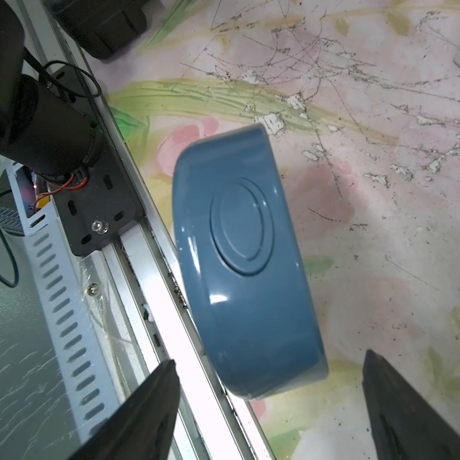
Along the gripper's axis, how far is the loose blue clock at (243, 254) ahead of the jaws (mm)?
6
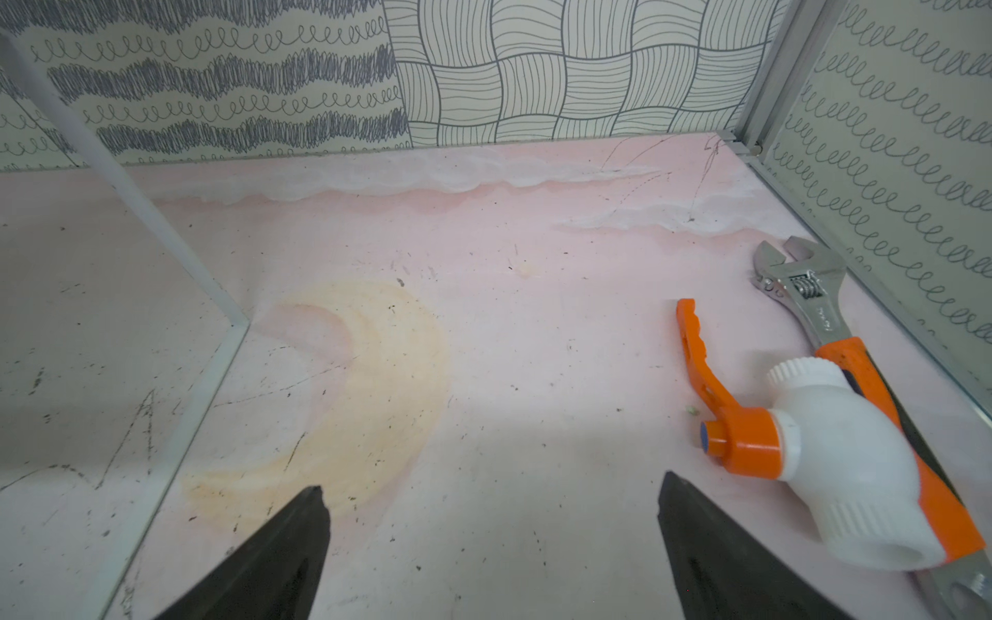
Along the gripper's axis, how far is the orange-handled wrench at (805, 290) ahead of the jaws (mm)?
138
